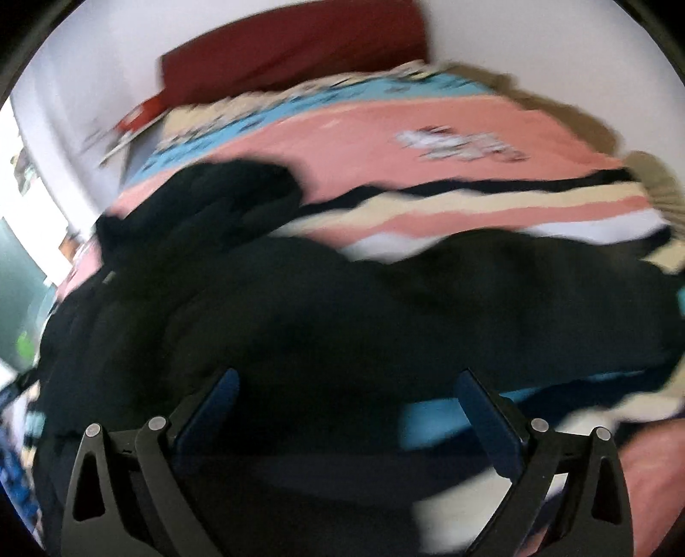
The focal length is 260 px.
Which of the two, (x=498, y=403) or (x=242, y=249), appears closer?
(x=498, y=403)

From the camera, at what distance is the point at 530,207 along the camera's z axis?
0.302m

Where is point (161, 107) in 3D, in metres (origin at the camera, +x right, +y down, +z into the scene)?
(-1.056, -1.036, 0.924)

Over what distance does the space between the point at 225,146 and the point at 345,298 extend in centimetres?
74.7

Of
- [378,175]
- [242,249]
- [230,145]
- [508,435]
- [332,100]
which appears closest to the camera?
[508,435]

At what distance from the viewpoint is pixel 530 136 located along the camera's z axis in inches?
17.67

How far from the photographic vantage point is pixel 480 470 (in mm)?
127

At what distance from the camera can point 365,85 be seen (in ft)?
2.758

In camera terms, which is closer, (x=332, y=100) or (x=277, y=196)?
(x=277, y=196)

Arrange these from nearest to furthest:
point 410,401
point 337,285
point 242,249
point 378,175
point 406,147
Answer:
point 410,401, point 337,285, point 242,249, point 378,175, point 406,147

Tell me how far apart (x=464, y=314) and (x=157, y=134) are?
1.678 m

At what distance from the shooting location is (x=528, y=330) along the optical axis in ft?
0.488

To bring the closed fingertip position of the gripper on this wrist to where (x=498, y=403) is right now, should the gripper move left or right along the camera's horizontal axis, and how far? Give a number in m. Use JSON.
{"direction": "right", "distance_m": 0.053}

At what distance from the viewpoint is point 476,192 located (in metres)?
0.340

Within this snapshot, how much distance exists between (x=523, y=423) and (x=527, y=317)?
113 mm

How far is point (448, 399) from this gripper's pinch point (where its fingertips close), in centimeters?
8.0

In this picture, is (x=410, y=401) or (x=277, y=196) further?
(x=277, y=196)

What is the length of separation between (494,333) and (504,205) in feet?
0.825

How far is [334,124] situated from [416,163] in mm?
329

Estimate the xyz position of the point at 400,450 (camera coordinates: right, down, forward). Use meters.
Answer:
(0.033, 0.100, 0.142)

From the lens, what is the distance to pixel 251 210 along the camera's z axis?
30.7cm

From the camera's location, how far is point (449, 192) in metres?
0.347

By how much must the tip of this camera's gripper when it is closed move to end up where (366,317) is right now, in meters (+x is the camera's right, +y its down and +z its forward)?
(0.012, -0.017, 0.062)

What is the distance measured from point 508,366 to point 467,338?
0.035 metres

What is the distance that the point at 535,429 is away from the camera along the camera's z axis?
60 millimetres

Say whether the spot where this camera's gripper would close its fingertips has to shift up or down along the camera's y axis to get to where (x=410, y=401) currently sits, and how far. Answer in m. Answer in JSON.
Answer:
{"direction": "down", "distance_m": 0.036}

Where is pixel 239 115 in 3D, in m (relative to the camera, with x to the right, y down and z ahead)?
(-0.476, -0.766, 0.885)
